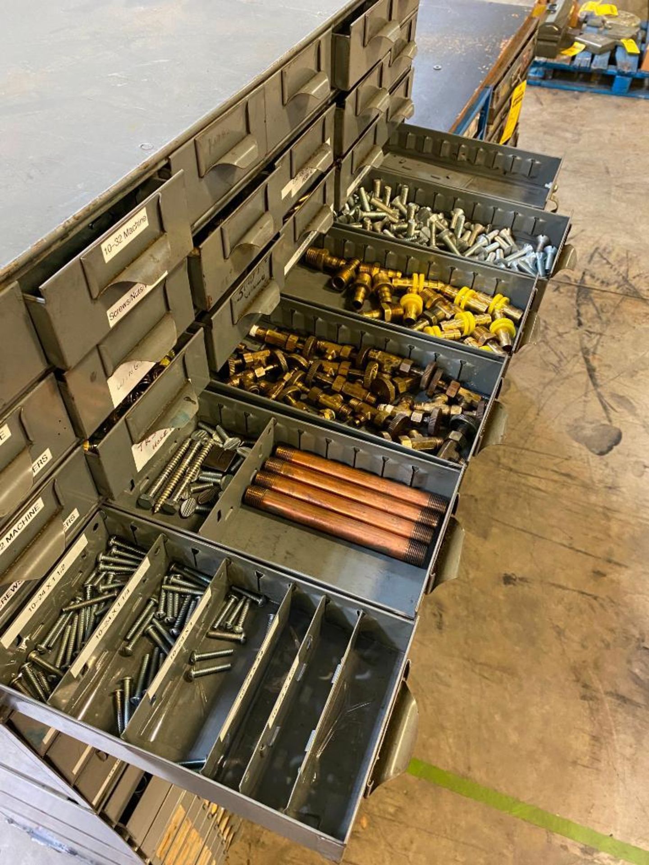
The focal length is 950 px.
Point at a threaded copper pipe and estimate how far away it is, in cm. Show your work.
Position in the image: (336, 524)
Edges: (245, 493), (425, 557)
Size in pixels = sqrt((425 - 245)^2 + (557 - 493)^2) = 191 px
Actual size ≈ 15.7 cm
Distance = focal length * actual size / size in pixels = 950 * 15.7 / 191 = 78.1 cm
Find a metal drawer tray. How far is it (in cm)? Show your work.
Position in the image: (303, 540)
Edges: (160, 454), (454, 561)
Size in pixels = sqrt((454 - 160)^2 + (561 - 454)^2) = 313 px
Actual size ≈ 25.6 cm
Distance = focal length * actual size / size in pixels = 950 * 25.6 / 313 = 77.7 cm
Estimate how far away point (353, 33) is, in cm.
72.1
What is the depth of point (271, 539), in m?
0.78
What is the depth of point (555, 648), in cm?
99.4
